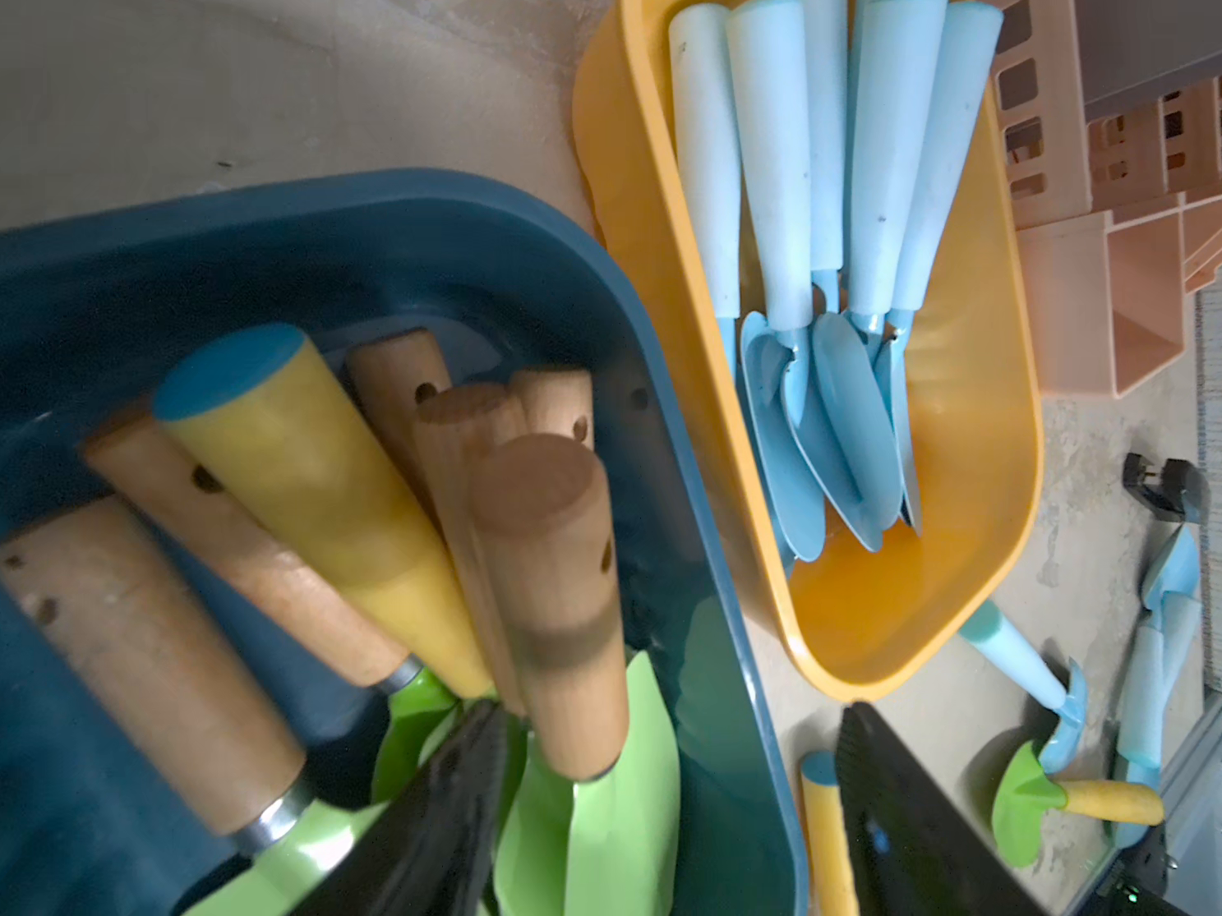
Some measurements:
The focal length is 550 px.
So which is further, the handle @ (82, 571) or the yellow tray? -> Checking the handle @ (82, 571) against the yellow tray, the farther from the camera turns out to be the yellow tray.
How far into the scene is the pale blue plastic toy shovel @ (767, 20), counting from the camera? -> The camera is separated from the pale blue plastic toy shovel @ (767, 20) by 171 millimetres.
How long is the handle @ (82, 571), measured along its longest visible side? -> The length of the handle @ (82, 571) is about 75 millimetres.
